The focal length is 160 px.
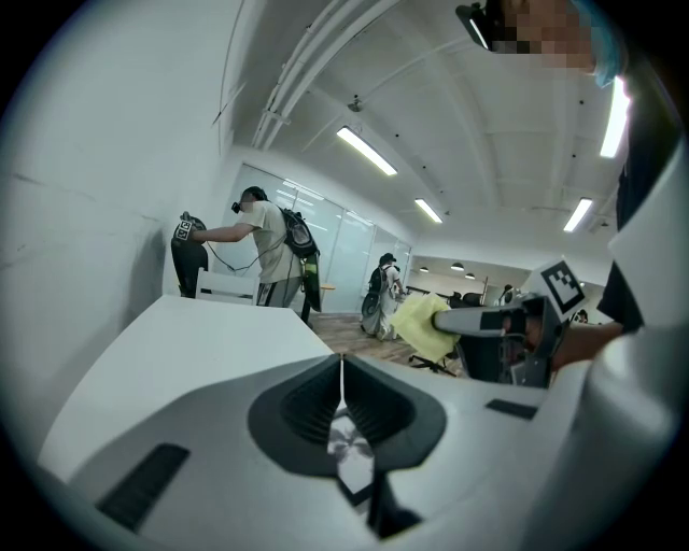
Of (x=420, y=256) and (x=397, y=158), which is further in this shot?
(x=420, y=256)

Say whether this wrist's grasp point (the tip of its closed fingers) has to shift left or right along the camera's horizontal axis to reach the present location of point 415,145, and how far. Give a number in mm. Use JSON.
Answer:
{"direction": "right", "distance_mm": 1349}

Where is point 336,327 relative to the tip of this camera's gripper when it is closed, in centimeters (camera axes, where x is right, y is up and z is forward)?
(-14.7, -86.8, 267.7)

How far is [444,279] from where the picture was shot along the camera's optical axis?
5.14m

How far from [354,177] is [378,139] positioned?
42.18 inches

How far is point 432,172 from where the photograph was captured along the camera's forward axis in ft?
10.02

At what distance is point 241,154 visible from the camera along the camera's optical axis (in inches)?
75.51

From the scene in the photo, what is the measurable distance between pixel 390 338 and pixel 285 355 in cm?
275.6

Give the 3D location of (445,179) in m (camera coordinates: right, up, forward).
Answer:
(2.336, 2.242, 3.082)

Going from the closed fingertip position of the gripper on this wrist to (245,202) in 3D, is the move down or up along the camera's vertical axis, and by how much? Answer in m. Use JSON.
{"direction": "up", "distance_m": 0.613}

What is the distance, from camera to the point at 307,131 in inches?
93.85

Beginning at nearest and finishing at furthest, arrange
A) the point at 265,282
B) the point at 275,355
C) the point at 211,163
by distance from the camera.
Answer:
the point at 275,355, the point at 265,282, the point at 211,163

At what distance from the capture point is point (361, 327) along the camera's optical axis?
2950mm

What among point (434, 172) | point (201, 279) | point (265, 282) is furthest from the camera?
point (434, 172)

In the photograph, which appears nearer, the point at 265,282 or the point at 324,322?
the point at 265,282

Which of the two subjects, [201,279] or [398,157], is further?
[398,157]

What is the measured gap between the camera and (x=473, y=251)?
393.4cm

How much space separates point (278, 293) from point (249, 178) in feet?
7.20

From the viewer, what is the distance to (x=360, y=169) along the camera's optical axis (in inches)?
130.27

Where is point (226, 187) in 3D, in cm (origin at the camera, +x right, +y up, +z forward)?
(-173.2, 129.8, 191.1)

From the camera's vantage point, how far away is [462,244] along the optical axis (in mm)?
4176

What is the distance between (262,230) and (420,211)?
4933mm

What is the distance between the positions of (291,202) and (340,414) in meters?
2.97

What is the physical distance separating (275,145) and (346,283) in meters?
3.06

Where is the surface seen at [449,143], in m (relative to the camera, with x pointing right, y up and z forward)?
(1.856, 2.338, 2.092)

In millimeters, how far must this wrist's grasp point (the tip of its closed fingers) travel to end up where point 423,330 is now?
118

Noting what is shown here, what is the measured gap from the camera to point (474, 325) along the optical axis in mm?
143
